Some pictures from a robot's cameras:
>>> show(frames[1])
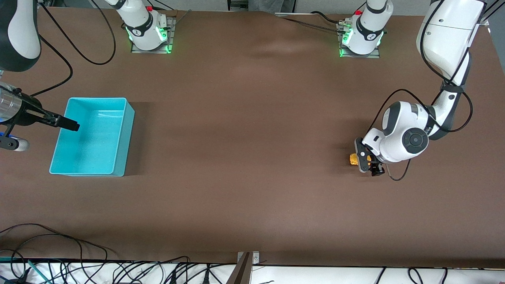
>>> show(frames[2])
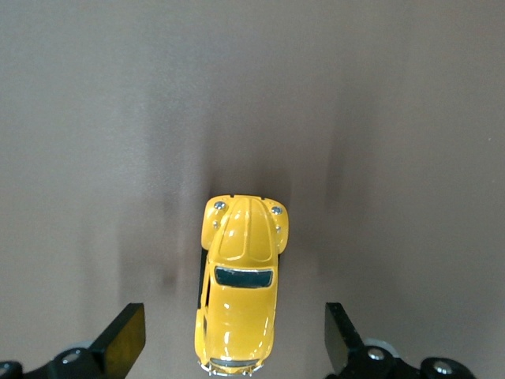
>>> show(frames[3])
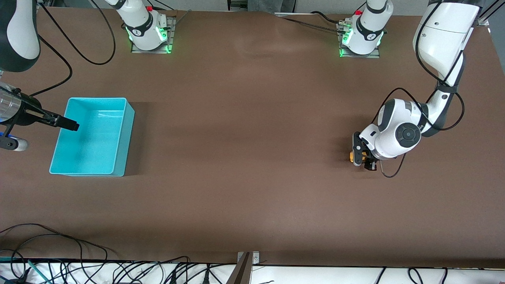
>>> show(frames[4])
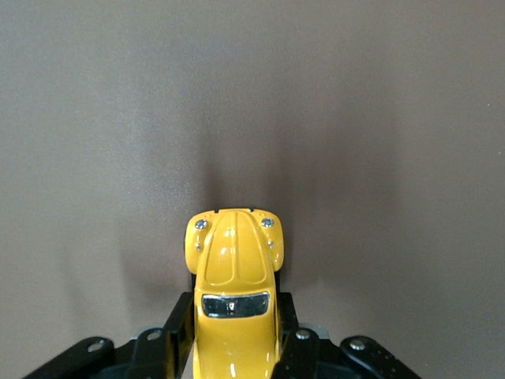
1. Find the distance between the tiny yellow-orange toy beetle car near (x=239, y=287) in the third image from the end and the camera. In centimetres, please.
14.9
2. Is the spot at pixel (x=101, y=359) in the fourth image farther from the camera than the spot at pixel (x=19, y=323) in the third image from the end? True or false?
false
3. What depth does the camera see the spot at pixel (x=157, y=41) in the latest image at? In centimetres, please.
14.8
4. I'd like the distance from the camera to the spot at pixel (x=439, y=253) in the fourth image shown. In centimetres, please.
17.5
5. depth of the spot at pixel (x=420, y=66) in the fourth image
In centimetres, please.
16.1
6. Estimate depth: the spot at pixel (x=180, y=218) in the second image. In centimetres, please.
17.9
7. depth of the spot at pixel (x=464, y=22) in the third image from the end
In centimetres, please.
18.1
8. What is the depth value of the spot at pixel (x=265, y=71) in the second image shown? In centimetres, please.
17.3
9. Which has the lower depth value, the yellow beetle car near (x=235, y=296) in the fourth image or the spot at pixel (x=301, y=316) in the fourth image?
yellow beetle car near (x=235, y=296) in the fourth image
